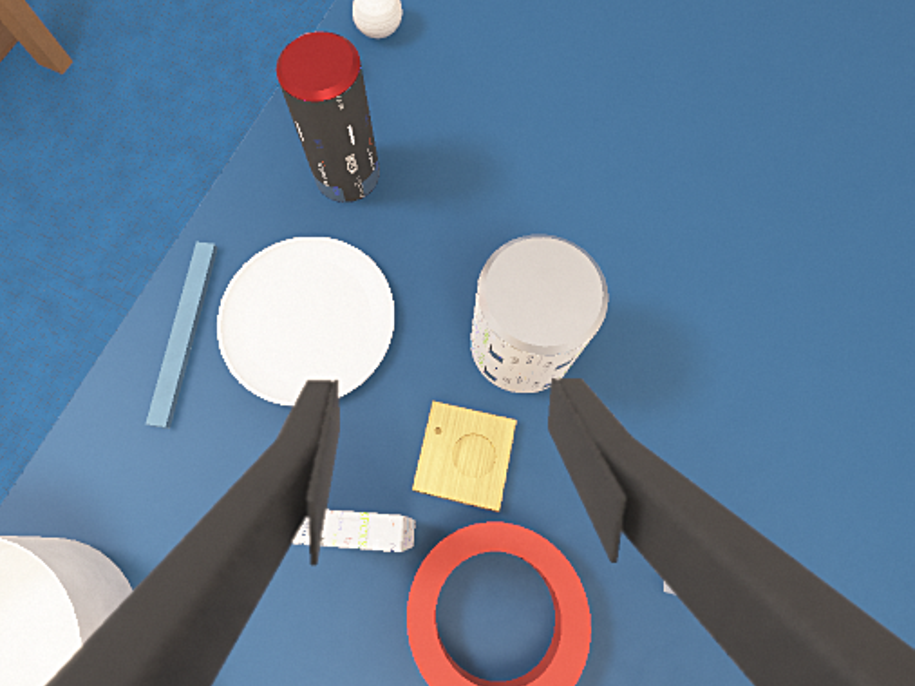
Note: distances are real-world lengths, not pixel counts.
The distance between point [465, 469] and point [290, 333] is 16.1 cm.
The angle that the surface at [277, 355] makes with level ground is 0 deg.
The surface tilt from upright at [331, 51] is 90 deg.
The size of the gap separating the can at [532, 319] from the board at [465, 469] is 1.9 cm.
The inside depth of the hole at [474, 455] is 0.5 cm.
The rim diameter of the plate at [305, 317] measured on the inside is 12.7 cm.
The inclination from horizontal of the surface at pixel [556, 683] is 0 deg.
